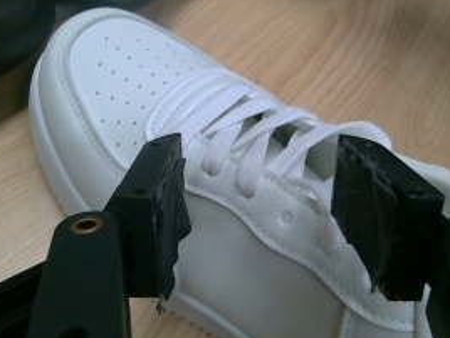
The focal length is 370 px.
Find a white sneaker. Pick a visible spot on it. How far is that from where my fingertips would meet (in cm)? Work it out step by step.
Where the fingertips would meet: at (255, 164), depth ≈ 11.2 cm
White sneaker: at (274, 288), depth ≈ 12.9 cm
Ahead = object depth - fingertip depth = 12.9 - 11.2 = 1.7 cm
Right of the fingertips ≈ 0.8 cm
Down from the fingertips ≈ 4.4 cm
Straight-line distance = √(ahead² + right² + down²) = √(1.7² + 0.8² + 4.4²) = 4.8 cm
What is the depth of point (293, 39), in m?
0.300
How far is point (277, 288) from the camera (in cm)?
12.8
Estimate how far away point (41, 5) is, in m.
0.193
